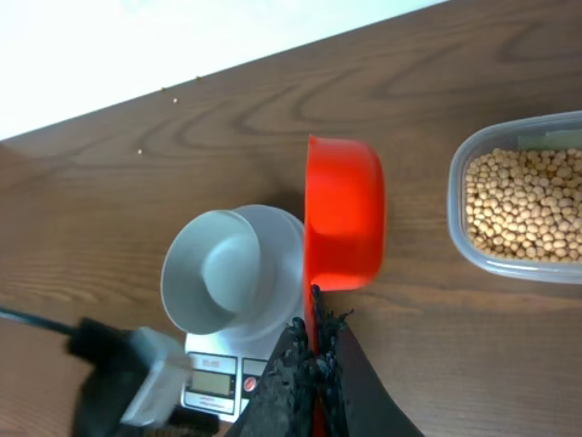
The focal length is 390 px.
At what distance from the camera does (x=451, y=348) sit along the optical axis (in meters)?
0.326

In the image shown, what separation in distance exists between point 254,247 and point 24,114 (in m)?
0.675

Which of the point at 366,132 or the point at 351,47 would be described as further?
the point at 351,47

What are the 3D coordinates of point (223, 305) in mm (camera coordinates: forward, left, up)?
(408, 69, -89)

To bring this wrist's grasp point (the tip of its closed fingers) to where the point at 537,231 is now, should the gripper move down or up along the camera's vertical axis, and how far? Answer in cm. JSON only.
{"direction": "up", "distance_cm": 2.5}

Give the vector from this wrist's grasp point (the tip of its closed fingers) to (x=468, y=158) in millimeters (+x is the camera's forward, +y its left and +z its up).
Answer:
(208, -136, 82)

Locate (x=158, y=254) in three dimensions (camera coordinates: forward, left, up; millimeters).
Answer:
(539, 179, -48)

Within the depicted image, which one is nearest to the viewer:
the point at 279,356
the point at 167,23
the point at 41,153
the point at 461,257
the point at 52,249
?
the point at 279,356

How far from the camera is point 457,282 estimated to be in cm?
34.1

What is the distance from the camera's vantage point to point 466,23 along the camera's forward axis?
0.418m

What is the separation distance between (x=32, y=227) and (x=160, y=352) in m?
0.648

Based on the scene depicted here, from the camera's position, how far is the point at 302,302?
1.243 feet

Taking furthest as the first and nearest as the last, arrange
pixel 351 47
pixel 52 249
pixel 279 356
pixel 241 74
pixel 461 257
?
pixel 52 249
pixel 241 74
pixel 351 47
pixel 461 257
pixel 279 356

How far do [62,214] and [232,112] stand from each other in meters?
0.366

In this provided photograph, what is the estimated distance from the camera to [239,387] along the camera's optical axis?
0.393 m

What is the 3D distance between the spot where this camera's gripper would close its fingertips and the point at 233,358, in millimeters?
333

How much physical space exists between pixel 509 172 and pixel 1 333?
0.773 metres

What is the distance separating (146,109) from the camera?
0.667m

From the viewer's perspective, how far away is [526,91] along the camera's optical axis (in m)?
0.364

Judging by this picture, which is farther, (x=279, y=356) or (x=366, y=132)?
(x=366, y=132)

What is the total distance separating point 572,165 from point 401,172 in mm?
151

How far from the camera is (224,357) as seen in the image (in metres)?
0.409

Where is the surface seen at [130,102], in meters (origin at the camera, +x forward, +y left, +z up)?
(0.699, 0.282, 0.204)

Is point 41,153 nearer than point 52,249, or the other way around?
point 52,249

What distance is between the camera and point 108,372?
223mm

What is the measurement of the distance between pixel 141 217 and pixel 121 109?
0.243 meters

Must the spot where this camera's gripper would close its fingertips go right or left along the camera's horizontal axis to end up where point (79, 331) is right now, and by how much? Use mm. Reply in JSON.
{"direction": "left", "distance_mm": 128}
